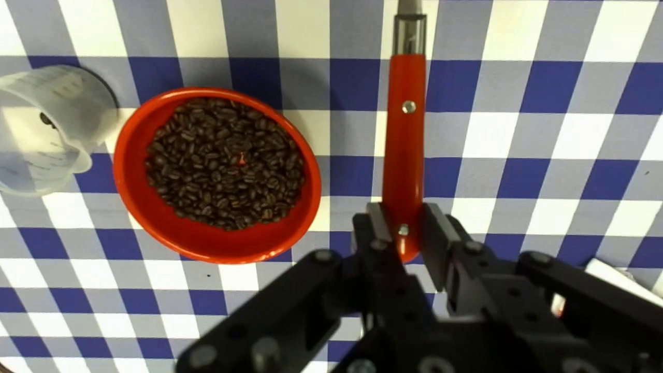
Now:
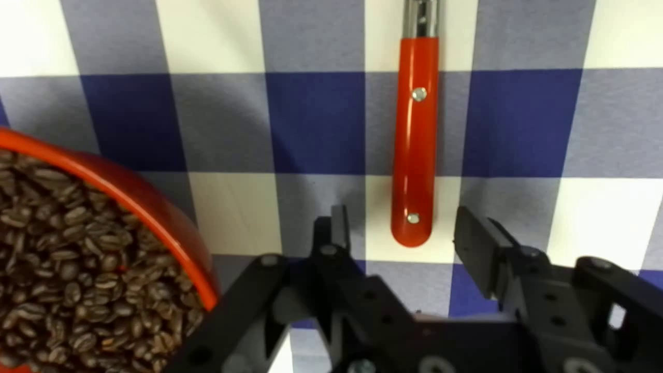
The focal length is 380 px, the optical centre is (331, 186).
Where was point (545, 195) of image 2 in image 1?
[465, 122]
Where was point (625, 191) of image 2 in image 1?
[502, 120]
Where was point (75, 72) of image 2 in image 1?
[226, 56]
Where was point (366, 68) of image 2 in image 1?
[381, 57]
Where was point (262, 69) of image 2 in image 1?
[328, 56]
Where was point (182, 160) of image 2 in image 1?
[280, 103]
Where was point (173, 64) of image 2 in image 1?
[281, 52]
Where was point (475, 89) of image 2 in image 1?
[433, 69]
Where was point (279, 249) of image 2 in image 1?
[329, 152]
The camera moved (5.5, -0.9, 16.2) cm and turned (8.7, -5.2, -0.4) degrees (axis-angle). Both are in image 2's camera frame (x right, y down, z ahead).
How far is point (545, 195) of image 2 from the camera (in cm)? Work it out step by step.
Same point in image 1: (465, 122)
Lens distortion: small
With the camera's turn undone = (465, 122) rotated by (-8.7, 5.2, 0.4) degrees = (503, 180)
Disparity in x = 503 - 545 = -42 px
Pixels from centre = 503 - 331 = 172 px
Depth = (focal length * move right - pixels from centre * move ahead) / disparity = (380 * 5.5 - 172 * 16.2) / (-42) = (2090 - 2786.4) / (-42) = -696.4 / (-42) = 16.6 cm
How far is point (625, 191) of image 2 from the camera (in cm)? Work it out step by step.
Same point in image 1: (502, 120)
Lens distortion: small
With the camera's turn undone = (502, 120) rotated by (-8.7, 5.2, 0.4) degrees = (543, 178)
Disparity in x = 543 - 625 = -82 px
Pixels from centre = 543 - 331 = 212 px
Depth = (focal length * move right - pixels from centre * move ahead) / disparity = (380 * 5.5 - 212 * 16.2) / (-82) = (2090 - 3434.4) / (-82) = -1344.4 / (-82) = 16.4 cm
